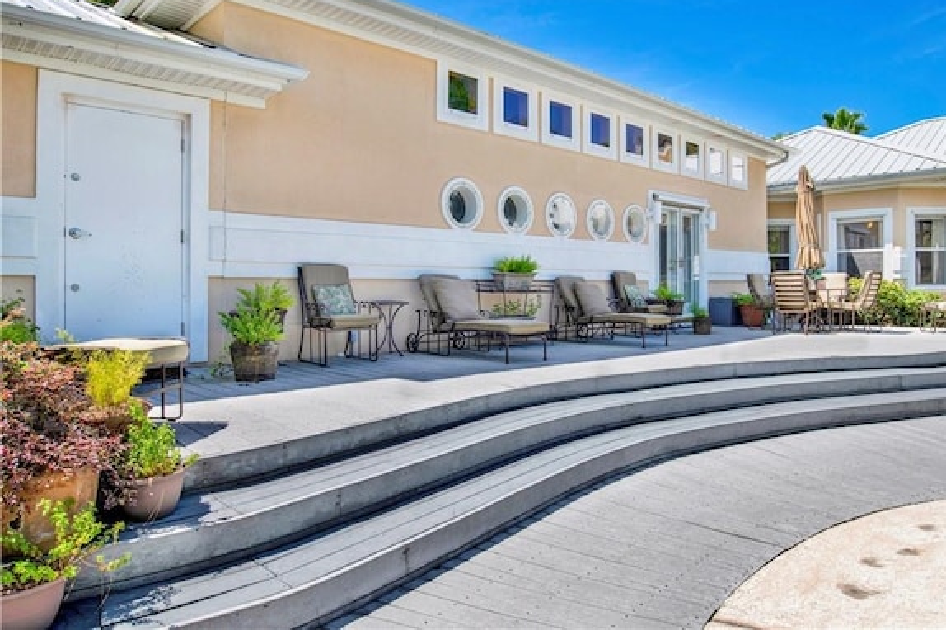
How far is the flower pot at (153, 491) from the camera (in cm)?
274.5
